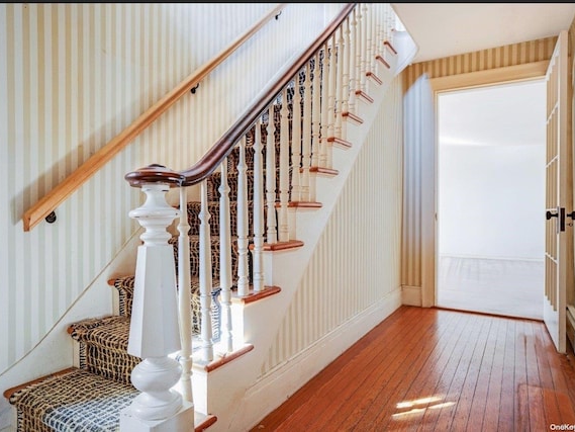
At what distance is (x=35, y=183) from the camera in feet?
5.48

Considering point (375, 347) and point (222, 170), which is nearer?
point (222, 170)

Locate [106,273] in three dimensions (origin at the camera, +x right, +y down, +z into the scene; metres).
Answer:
(-0.98, 0.31, 1.98)

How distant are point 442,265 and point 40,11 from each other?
21.9 ft

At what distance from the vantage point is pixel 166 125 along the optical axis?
7.73ft

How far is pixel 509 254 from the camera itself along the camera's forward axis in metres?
7.76

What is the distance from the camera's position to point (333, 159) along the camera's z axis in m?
2.30

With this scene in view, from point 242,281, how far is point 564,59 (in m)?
2.53

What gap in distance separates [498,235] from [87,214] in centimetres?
809

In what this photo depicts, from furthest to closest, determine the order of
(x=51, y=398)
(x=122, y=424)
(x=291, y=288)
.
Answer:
(x=291, y=288) > (x=51, y=398) > (x=122, y=424)

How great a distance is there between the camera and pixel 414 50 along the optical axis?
337cm

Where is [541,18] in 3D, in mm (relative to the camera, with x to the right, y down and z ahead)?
(1879, -1462, 2808)

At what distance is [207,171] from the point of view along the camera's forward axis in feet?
4.45

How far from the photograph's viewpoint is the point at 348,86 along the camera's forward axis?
99.3 inches

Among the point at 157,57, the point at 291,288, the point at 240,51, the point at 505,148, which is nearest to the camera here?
the point at 291,288

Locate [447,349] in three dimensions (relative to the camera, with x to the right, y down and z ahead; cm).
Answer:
(109, 91, 256)

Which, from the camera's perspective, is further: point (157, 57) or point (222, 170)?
point (157, 57)

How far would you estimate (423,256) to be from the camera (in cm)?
372

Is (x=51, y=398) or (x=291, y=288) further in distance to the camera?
(x=291, y=288)

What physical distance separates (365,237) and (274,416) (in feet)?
5.17

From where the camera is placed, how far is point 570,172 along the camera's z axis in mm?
2740

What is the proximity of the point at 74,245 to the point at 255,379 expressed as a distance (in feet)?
3.64

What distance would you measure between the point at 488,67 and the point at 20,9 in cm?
353
